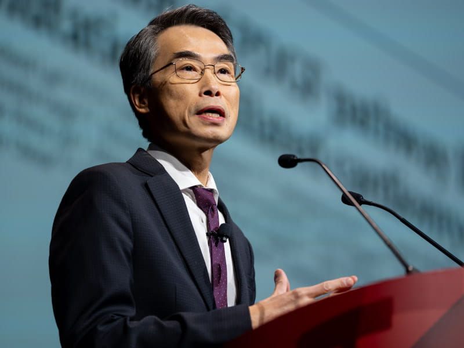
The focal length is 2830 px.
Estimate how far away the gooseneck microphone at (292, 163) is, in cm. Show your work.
Edges: (282, 155), (419, 271)
Real span across the view ≈ 29.7 cm
Span in the image = √((419 - 282)² + (271 - 155)²) = 180 px
Depth = focal length · real span / span in the image = 2830 · 29.7 / 180 = 466.9 cm
